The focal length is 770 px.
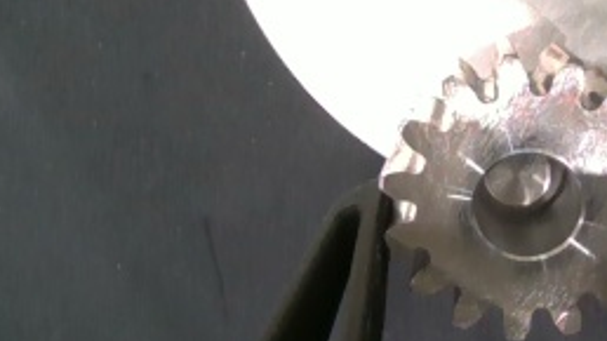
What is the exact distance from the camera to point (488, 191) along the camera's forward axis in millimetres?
111

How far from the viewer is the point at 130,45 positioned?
0.572 feet

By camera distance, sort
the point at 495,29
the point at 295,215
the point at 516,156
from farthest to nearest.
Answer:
the point at 295,215 > the point at 495,29 > the point at 516,156

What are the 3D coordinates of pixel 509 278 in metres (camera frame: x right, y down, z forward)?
(0.030, 0.016, 0.109)

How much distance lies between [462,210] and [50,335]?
133 millimetres

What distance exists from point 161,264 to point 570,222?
11.0 cm

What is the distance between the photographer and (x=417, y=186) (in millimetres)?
110

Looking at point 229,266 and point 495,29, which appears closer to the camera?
point 495,29

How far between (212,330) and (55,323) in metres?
0.041

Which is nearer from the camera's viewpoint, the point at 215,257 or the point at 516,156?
the point at 516,156

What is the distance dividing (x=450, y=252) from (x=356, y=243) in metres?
0.014

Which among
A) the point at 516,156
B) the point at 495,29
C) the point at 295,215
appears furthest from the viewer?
the point at 295,215

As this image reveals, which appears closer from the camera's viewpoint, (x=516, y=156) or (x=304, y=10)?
(x=516, y=156)

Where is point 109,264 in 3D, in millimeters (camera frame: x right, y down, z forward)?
(-45, 23, 193)

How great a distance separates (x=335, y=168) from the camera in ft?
0.554

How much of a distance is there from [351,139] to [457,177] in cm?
5.9

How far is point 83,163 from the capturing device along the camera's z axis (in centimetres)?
18.7

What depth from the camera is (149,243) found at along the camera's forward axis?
0.188 m

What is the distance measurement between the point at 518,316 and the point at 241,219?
3.29 inches

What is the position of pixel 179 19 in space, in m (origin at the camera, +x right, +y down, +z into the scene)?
(-0.024, -0.031, 0.169)

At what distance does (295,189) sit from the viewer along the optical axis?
17.3 cm

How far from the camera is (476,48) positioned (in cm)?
14.7

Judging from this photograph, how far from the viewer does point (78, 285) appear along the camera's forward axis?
0.648 feet
